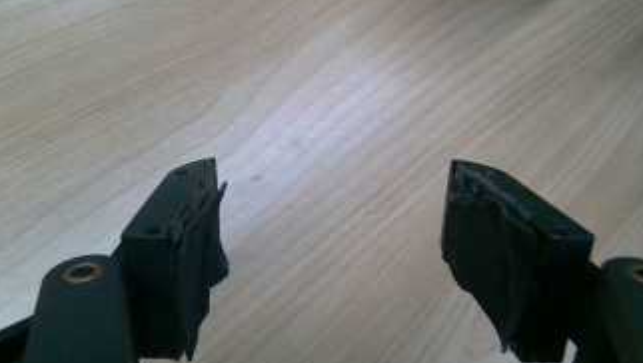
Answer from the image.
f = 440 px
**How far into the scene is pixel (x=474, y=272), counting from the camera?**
Approximately 9.5 centimetres.

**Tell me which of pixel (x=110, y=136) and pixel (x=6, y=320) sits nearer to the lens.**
Pixel (x=6, y=320) is the nearer one.

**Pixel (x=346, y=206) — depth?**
Estimated at 16.1 centimetres.

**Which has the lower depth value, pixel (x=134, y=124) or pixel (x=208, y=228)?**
Pixel (x=208, y=228) is the nearer one.

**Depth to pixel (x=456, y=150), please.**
Somewhere near 18.1 centimetres.

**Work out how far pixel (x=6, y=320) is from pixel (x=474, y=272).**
The distance is about 13.3 centimetres.

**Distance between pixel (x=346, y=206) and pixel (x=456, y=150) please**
It's about 5.4 centimetres.

